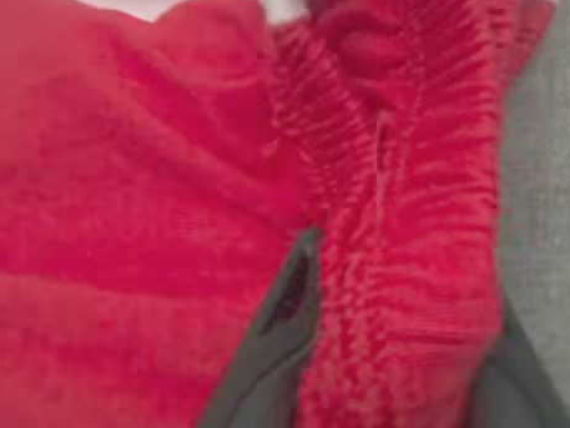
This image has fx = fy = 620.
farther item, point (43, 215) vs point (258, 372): Point (43, 215).
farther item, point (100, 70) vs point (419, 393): Point (100, 70).
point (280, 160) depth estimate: 0.104 metres.
